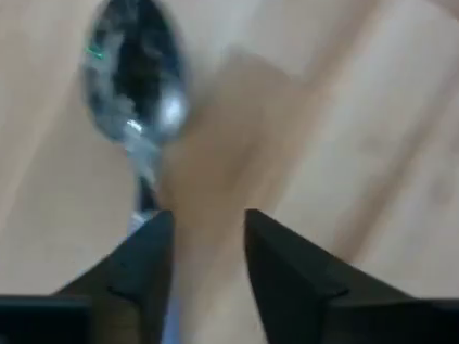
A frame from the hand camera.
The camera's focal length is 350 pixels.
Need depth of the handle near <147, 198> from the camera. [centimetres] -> About 12.6 cm
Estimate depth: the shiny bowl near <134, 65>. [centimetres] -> About 10.5 cm
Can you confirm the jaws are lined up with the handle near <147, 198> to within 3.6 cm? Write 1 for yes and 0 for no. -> 1
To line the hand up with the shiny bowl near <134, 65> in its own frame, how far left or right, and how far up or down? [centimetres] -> 2.4 cm to the left / 4.8 cm up
